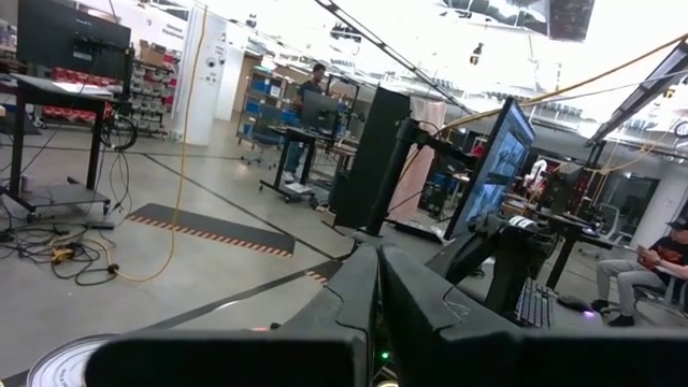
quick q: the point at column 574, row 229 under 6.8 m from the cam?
yes
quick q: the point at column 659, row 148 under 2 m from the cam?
no
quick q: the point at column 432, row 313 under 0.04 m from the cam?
no
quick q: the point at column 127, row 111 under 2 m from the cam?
no
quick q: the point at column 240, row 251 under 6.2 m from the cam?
yes
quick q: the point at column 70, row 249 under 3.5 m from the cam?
yes
